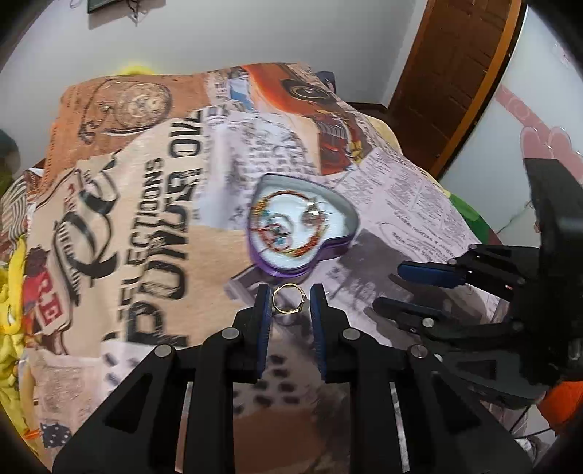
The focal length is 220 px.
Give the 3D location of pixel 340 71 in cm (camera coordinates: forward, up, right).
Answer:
(134.2, 124.0, 36.2)

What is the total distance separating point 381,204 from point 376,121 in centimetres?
36.2

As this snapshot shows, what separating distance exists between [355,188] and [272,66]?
0.554 m

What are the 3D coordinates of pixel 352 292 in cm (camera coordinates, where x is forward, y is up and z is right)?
(18.2, -4.9, 5.1)

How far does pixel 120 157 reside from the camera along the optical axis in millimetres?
193

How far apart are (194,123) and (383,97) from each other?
2173 millimetres

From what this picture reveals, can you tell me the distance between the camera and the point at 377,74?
148.9 cm

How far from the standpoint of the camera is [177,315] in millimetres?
123

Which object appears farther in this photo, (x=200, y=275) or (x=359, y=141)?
(x=359, y=141)

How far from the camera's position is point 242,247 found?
195 millimetres

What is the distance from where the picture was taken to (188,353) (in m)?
0.065

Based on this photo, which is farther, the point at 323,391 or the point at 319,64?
the point at 319,64

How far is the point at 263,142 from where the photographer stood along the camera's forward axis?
257mm

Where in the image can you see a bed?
(153, 226)

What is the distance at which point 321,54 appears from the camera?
1160 millimetres

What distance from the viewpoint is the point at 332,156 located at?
0.957 feet

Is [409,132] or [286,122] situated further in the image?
[409,132]

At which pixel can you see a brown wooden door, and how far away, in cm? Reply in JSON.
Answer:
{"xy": [448, 73], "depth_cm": 107.0}

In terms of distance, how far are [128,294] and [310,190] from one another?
7.16 inches
